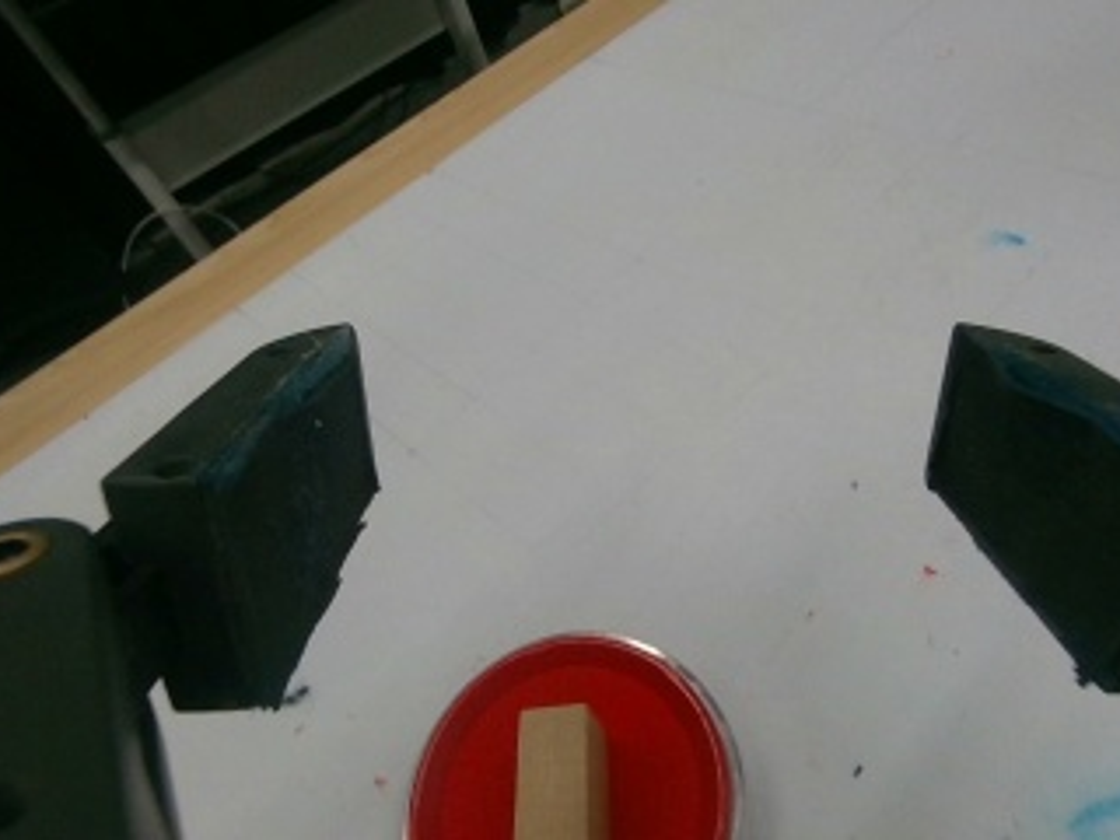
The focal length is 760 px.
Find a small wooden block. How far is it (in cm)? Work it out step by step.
Position in the image: (565, 747)
Opposite edges: (519, 771), (603, 771)
Size in pixels = 603 - 519 = 84 px
Physical size: about 1.8 cm
Depth = focal length * physical size / size in pixels = 760 * 1.8 / 84 = 16.3 cm
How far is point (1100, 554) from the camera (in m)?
0.076
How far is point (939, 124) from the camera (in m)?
0.323
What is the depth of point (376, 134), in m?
1.628
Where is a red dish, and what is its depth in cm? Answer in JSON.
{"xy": [670, 754], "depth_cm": 17.6}
